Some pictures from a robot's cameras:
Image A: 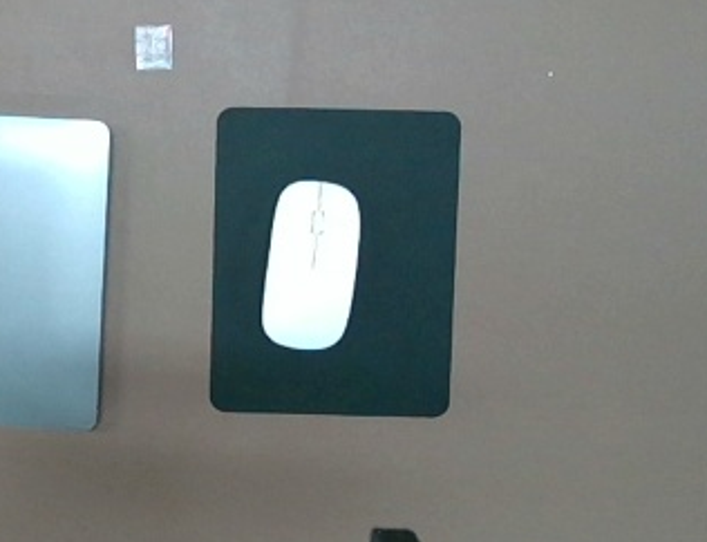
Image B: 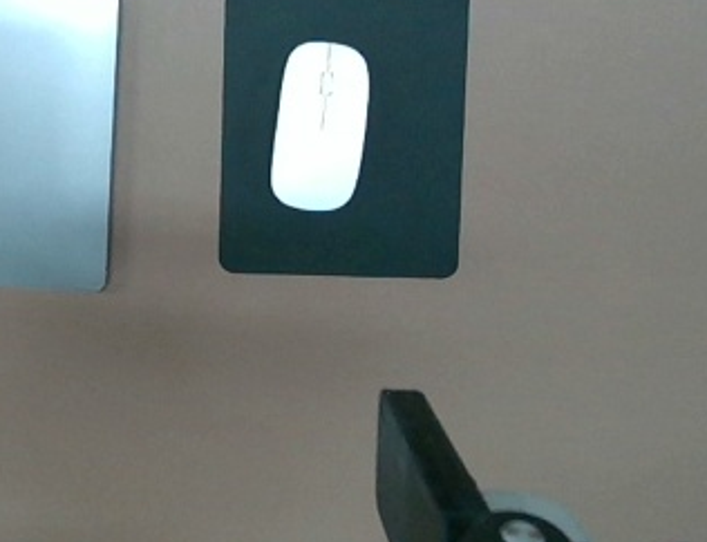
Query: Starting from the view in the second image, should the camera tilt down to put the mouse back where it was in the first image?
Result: no
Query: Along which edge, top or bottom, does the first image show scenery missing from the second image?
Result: top
